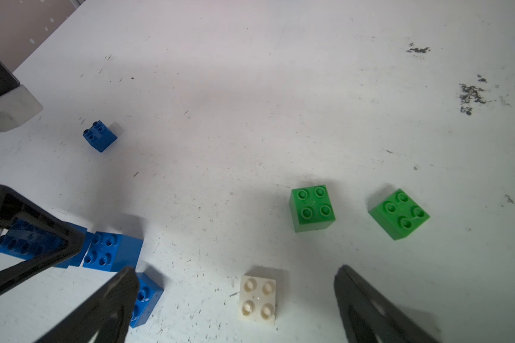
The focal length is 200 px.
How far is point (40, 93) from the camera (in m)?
0.399
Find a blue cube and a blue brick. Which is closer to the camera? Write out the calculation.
Blue cube: at (113, 254), depth ≈ 19.2 cm
Blue brick: at (98, 136), depth ≈ 29.3 cm
Compare the depths: 19.2 < 29.3
Answer: blue cube
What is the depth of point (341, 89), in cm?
28.6
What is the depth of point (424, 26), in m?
0.314
